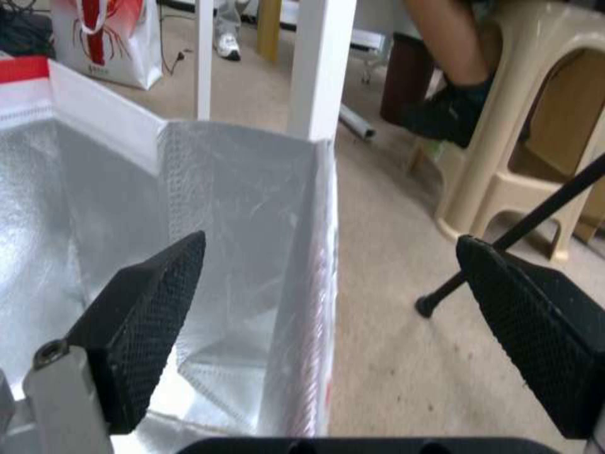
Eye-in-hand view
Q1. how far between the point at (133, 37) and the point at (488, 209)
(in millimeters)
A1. 1157 mm

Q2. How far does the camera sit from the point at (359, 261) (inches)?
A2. 24.3 in

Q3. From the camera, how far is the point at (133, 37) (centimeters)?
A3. 102.5 cm

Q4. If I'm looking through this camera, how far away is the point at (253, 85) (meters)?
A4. 1.415 m

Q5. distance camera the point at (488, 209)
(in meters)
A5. 0.741 m

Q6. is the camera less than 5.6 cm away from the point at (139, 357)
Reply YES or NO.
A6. NO

